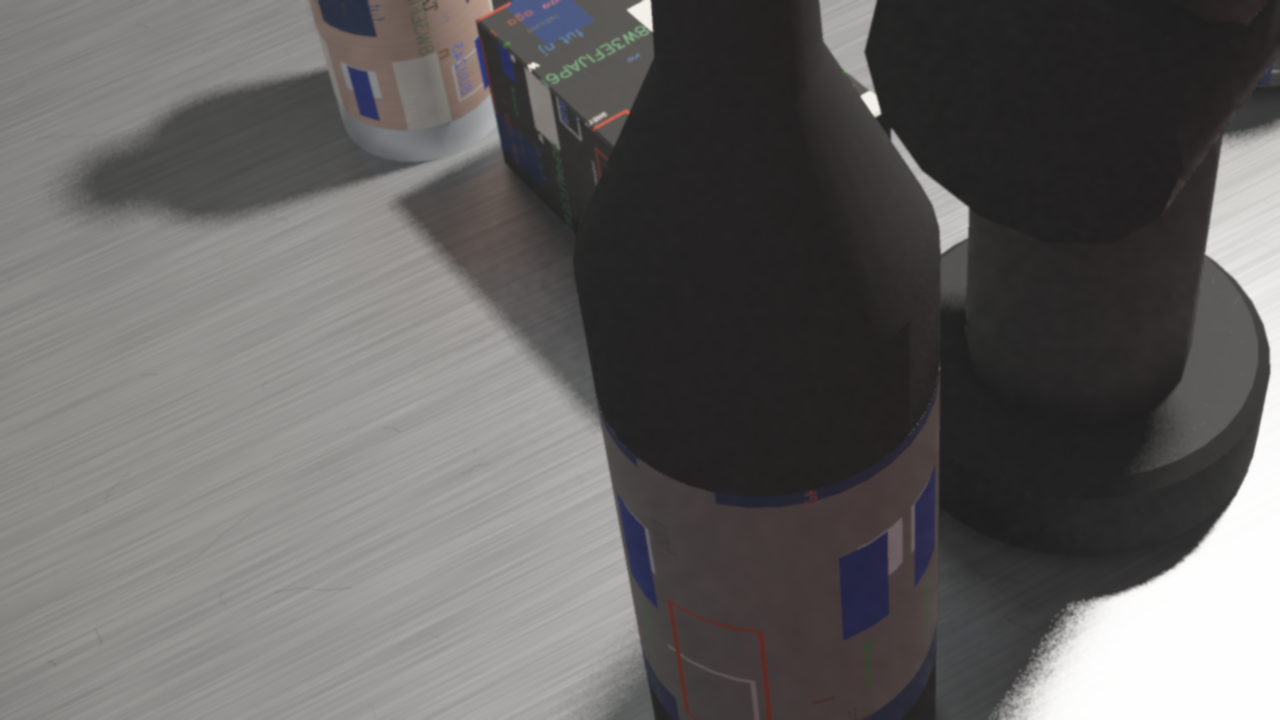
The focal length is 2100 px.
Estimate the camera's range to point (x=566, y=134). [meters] 0.661 m
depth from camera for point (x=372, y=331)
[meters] 0.683 m
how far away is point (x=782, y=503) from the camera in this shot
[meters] 0.438 m
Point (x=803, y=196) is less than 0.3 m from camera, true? no
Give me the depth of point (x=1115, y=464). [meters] 0.575 m
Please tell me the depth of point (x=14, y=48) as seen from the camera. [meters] 0.797 m
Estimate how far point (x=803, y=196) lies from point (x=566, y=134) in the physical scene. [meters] 0.275 m
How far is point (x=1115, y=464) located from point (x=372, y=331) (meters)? 0.246 m
